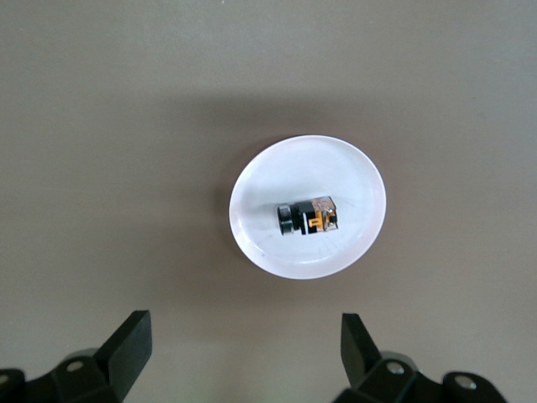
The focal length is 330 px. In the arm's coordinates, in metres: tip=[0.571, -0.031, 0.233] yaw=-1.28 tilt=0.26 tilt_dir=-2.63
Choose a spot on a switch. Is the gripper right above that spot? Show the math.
Switch: pixel (308, 217)
Where the gripper would land: (247, 183)
Offset right in the picture ~ 0.067 m
Offset up in the picture ~ -0.033 m
Picture right, in the arm's axes = (cos(yaw), sin(yaw)) = (cos(-1.28), sin(-1.28)) = (0.287, -0.958)
Picture up, in the arm's axes = (-sin(yaw), cos(yaw)) = (0.958, 0.287)
Move = offset right * picture right + offset up * picture up = 0.067 * (0.287, -0.958) + (-0.033) * (0.958, 0.287) = (-0.012, -0.074) m
Goal = tip + move = (0.571, -0.031) + (-0.012, -0.074) = (0.559, -0.105) m
Distance to move = sqrt((-0.012)**2 + (-0.074)**2) = 0.075 m
Lined up (within 0.02 m)? 0.075 >= 0.02, so no
